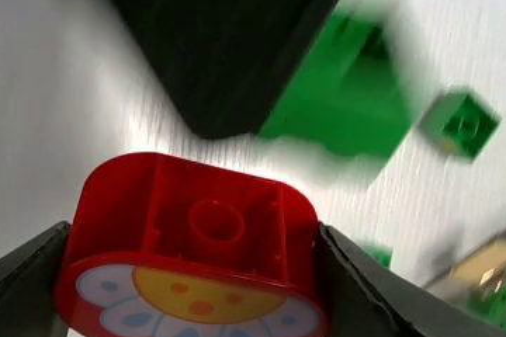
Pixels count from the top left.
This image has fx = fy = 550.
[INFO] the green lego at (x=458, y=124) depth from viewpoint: 0.32 m.
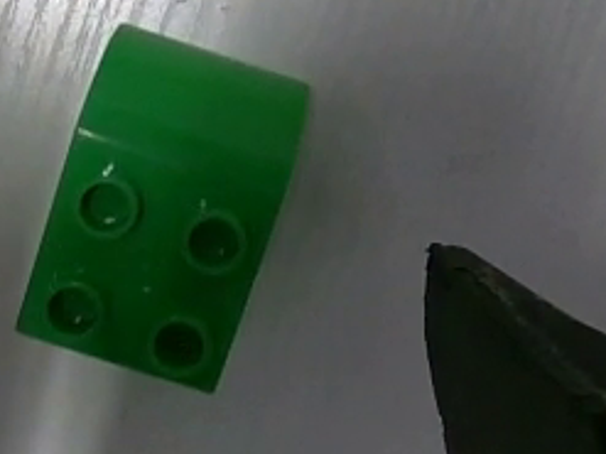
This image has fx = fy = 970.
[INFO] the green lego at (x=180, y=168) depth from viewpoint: 0.14 m.
